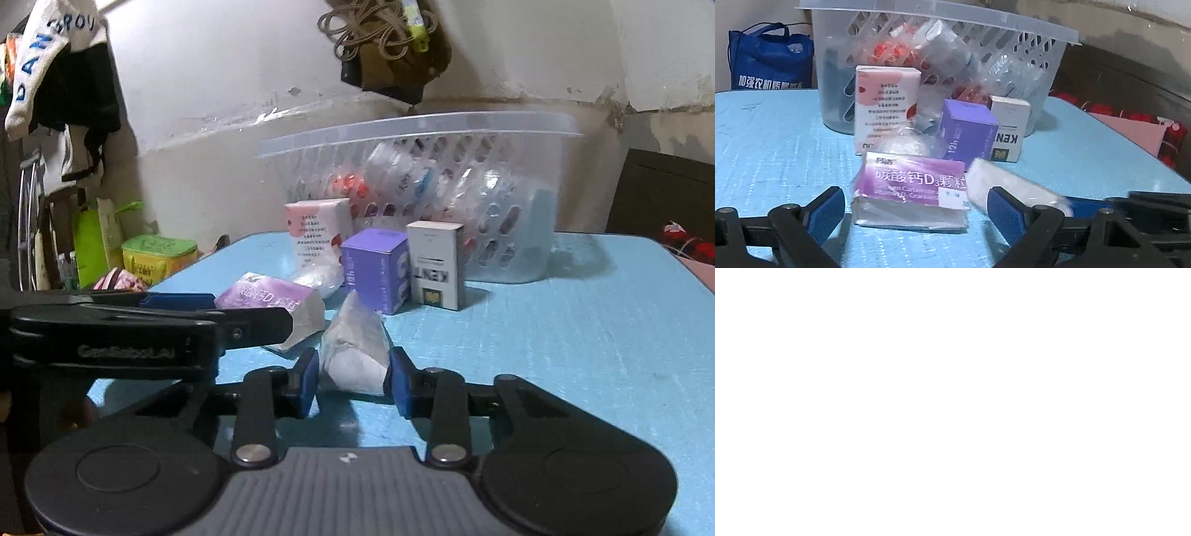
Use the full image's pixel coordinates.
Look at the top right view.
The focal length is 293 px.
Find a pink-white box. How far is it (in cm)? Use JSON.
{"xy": [885, 105], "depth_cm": 23.5}
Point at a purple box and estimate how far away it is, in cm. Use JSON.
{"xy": [965, 134], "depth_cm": 22.3}
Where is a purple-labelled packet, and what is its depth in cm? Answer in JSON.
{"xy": [911, 195], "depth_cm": 16.0}
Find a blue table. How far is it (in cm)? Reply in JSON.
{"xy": [739, 152], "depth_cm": 22.2}
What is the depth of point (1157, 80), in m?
0.722
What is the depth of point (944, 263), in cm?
14.7
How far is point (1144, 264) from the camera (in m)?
0.051
